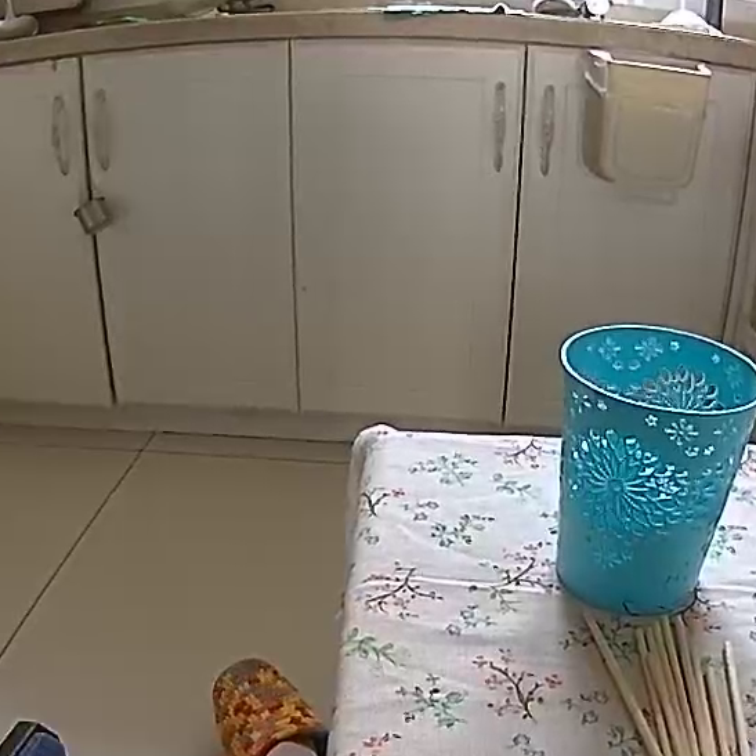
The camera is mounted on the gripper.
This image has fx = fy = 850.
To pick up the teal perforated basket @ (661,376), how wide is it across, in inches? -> I'd estimate 4.2 in.
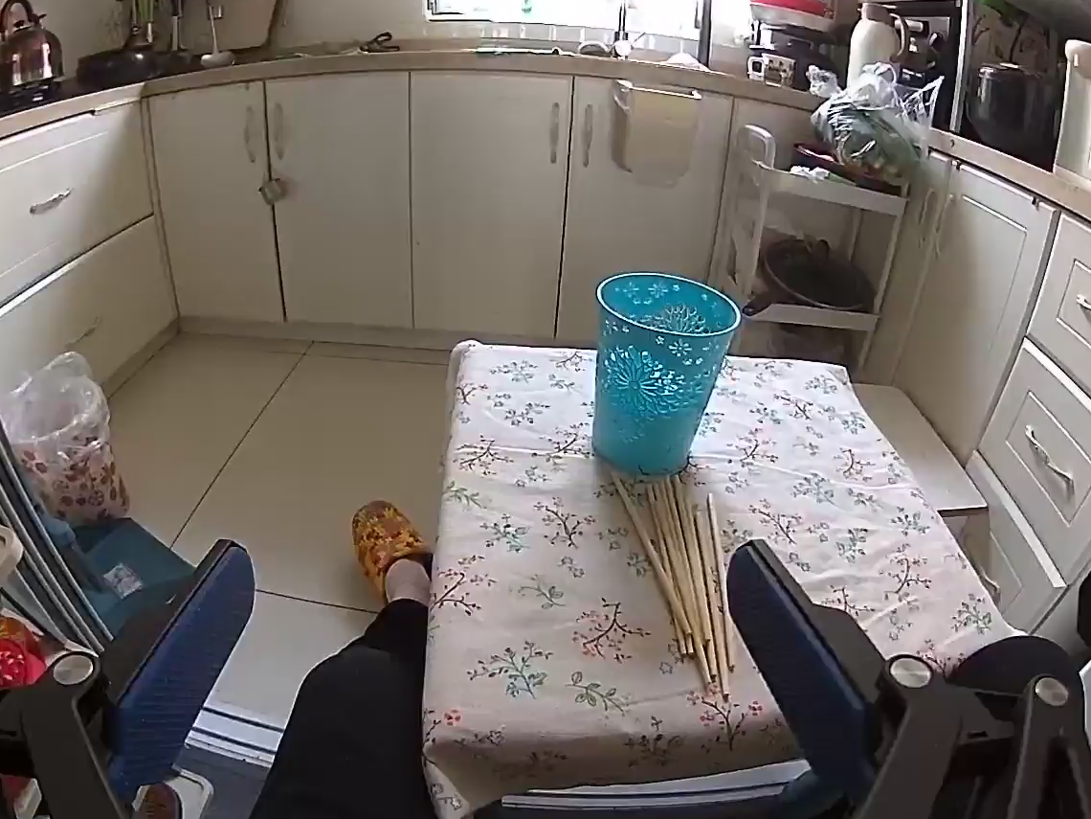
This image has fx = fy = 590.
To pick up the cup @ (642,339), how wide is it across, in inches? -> I'd estimate 4.3 in.
